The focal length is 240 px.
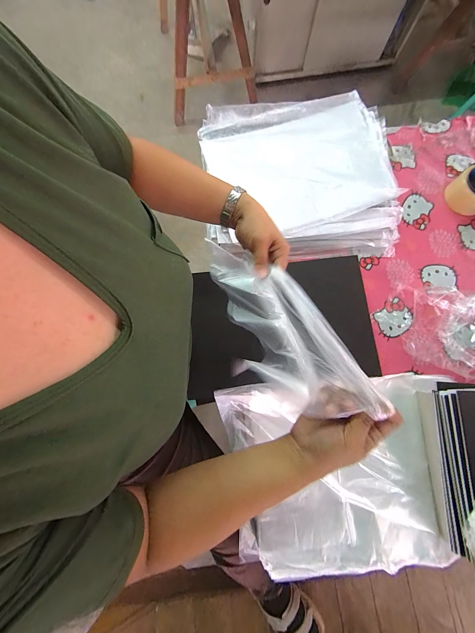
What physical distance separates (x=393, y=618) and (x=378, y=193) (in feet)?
3.68

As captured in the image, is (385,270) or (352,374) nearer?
(352,374)

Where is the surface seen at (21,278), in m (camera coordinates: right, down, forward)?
(-0.146, -0.026, 0.162)

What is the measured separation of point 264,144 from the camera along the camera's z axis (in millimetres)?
554

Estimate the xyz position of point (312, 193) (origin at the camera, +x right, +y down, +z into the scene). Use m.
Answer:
(0.166, -0.274, 0.534)

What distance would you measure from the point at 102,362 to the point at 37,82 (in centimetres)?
21.7

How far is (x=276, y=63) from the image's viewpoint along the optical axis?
1.40 metres

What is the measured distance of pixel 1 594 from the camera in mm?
141

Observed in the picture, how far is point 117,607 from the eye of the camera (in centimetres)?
65.4

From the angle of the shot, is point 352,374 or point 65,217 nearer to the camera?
point 65,217

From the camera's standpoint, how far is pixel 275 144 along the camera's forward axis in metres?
0.55

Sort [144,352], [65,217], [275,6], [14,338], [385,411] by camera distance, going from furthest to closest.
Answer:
[275,6], [385,411], [144,352], [65,217], [14,338]

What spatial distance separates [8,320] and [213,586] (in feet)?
3.28

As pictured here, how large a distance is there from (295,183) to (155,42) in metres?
1.84

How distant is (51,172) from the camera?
17.6 centimetres

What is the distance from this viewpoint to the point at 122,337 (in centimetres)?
21.8

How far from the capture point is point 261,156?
0.56 metres

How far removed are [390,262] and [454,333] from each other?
189 mm

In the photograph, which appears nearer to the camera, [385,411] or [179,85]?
[385,411]

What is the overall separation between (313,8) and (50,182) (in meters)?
1.83

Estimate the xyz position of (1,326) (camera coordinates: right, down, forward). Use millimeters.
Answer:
(-149, 6, 151)

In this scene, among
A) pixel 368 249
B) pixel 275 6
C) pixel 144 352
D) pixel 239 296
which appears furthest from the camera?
pixel 275 6

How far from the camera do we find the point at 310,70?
1.42 metres
